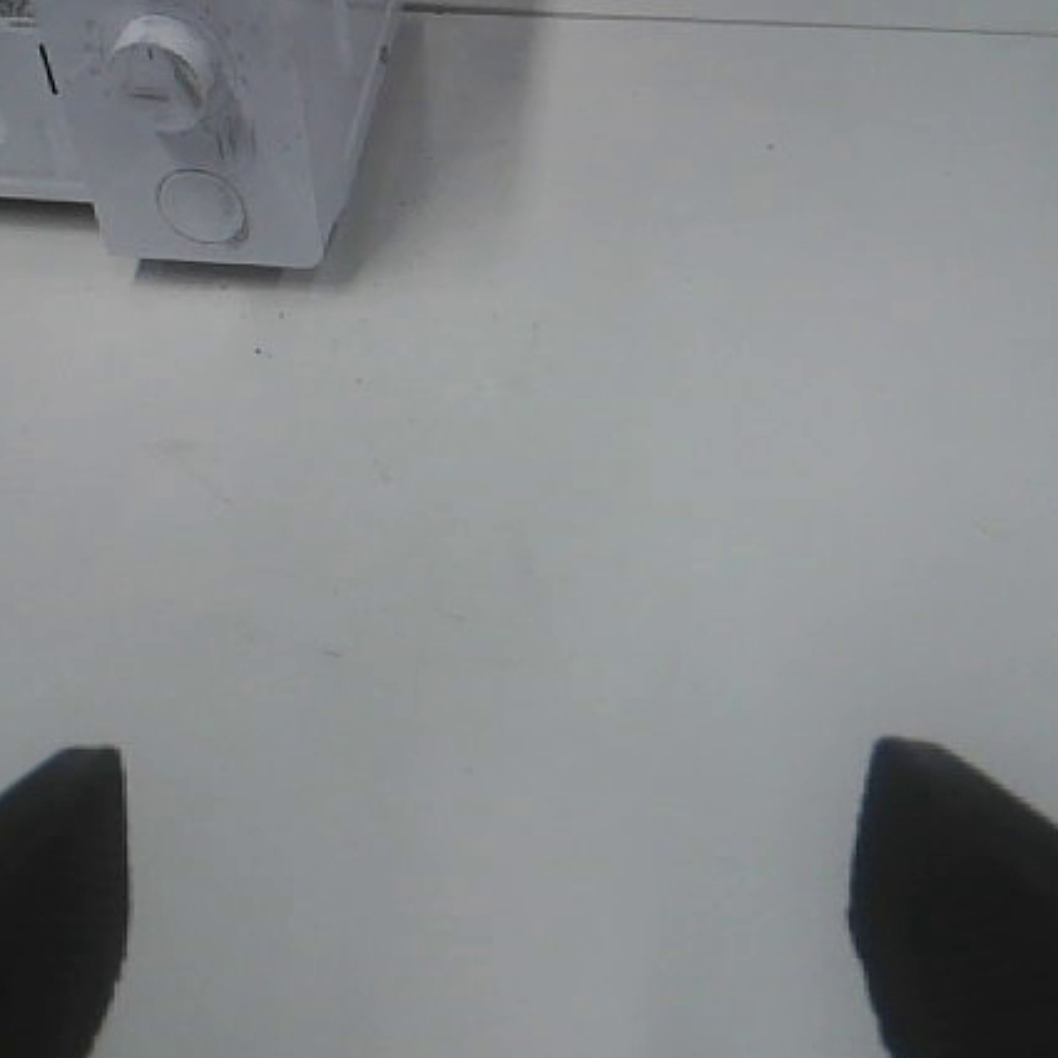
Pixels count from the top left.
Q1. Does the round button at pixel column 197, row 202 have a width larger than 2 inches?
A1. No.

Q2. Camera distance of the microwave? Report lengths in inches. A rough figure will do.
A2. ~18 inches.

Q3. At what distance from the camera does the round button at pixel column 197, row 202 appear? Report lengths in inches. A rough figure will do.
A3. ~20 inches.

